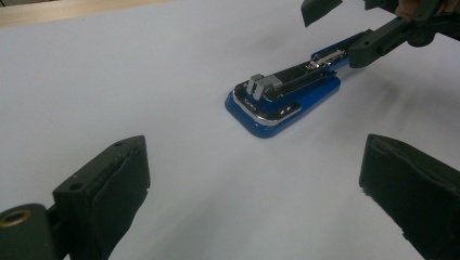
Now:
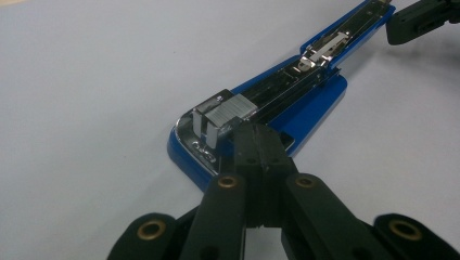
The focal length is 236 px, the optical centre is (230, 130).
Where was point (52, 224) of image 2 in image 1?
[165, 131]
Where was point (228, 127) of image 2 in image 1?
[268, 88]
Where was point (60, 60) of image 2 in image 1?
[150, 47]
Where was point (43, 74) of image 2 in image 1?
[145, 54]
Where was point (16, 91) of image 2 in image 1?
[132, 62]
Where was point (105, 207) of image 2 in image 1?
[192, 127]
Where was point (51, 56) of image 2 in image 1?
[145, 44]
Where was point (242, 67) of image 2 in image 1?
[270, 66]
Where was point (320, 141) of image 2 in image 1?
[318, 114]
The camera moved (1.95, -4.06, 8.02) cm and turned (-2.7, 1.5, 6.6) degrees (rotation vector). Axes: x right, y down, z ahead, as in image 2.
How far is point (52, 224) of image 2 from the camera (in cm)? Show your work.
In image 1: (165, 131)
Lens distortion: small
Without the rotation = (165, 131) rotated by (2.7, -1.5, -6.6) degrees = (158, 128)
Disparity in x = 158 - 52 = 106 px
Pixels from centre = 158 - 230 = -72 px
Depth = (focal length × move right - pixels from centre × move ahead) / disparity = (236 × 1.95 - (-72) × 8.02) / 106 = (460.2 - (-577.44)) / 106 = 1037.64 / 106 = 9.8 cm
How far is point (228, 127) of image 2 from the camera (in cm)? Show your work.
In image 1: (268, 88)
Lens distortion: small
Without the rotation = (268, 88) rotated by (2.7, -1.5, -6.6) degrees = (256, 73)
Disparity in y = 73 - 127 = -54 px
Pixels from centre = 73 - 130 = -57 px
Depth = (focal length × move down - pixels from centre × move ahead) / disparity = (236 × (-4.06) - (-57) × 8.02) / (-54) = (-958.16 - (-457.14)) / (-54) = -501.02 / (-54) = 9.3 cm
